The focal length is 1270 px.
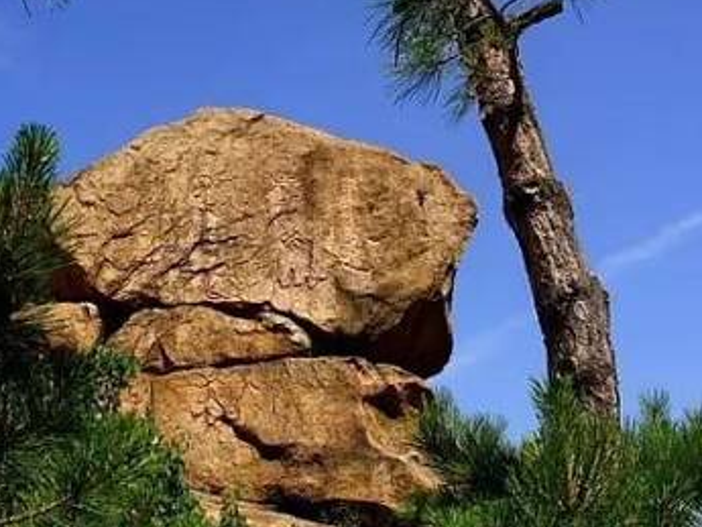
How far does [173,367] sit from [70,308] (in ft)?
3.16

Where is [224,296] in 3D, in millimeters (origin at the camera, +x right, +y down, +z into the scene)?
(-1037, 268, 10440)

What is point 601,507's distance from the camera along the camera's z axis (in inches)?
97.1

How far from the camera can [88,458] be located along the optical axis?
2.52 m

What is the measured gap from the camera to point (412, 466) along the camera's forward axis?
9572 mm

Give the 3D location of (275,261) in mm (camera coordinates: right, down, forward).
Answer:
(-633, -17, 10682)

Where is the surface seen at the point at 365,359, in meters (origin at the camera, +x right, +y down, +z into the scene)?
(0.11, 0.78, 10.48)

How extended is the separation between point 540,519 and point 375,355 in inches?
327

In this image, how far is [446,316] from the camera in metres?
11.1

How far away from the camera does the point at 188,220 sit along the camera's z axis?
35.1 ft

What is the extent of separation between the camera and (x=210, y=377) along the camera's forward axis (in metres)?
9.86

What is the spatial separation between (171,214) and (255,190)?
74 centimetres

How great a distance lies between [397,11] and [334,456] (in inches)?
200

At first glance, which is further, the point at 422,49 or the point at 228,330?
the point at 228,330

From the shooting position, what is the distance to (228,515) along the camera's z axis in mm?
6843

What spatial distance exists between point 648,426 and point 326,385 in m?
7.37

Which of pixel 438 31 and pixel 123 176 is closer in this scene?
pixel 438 31

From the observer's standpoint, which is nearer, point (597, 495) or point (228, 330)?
point (597, 495)

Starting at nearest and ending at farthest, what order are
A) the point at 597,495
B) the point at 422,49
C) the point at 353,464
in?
the point at 597,495, the point at 422,49, the point at 353,464

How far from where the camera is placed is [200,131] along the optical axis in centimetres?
1109

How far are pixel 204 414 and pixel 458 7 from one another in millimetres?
5177

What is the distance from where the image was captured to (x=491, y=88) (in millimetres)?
5627

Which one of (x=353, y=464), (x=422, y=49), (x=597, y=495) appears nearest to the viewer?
(x=597, y=495)
